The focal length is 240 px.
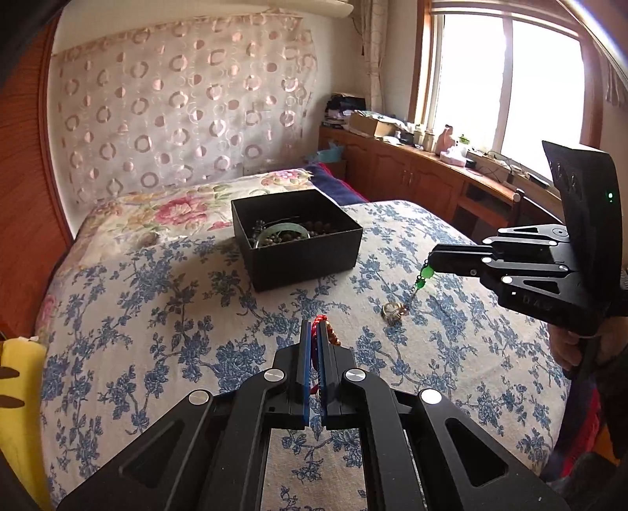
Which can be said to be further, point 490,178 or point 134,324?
point 490,178

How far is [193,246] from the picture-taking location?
0.311 metres

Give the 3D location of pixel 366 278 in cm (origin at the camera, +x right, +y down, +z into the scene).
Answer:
(6.3, 1.3, 28.6)

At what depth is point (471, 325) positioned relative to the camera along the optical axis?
233 millimetres

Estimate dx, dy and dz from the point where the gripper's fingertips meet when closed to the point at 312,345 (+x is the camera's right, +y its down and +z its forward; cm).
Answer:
(0.0, 0.1, -2.4)

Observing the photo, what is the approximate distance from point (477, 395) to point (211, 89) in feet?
7.138

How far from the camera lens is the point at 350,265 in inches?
11.48

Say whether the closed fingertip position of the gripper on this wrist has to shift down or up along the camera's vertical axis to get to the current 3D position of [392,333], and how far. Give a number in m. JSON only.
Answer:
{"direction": "down", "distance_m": 0.031}

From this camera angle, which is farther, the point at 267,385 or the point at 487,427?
the point at 487,427

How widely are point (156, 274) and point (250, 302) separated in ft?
0.450

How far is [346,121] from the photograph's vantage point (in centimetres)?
182.4

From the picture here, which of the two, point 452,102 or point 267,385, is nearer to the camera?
point 267,385

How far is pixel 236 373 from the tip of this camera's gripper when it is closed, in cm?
9.6

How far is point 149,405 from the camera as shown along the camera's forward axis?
0.140 metres

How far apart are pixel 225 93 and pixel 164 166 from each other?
769 mm

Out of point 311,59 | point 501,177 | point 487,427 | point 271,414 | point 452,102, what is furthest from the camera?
point 311,59

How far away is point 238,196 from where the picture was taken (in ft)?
3.715

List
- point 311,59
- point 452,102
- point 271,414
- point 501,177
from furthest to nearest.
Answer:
point 311,59
point 452,102
point 501,177
point 271,414

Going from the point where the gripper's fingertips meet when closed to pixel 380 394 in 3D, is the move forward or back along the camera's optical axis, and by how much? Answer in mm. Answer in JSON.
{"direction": "back", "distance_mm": 64}

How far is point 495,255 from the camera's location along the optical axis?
150 millimetres

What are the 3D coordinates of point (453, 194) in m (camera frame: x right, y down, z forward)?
(0.799, -0.417, 1.175)

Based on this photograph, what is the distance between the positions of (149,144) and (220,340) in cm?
198.9

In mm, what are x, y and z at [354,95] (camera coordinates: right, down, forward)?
(378, -1591, 1800)

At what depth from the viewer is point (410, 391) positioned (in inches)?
6.88

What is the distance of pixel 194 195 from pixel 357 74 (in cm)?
193.2

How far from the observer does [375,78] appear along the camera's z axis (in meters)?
1.598

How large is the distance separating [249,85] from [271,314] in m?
2.052
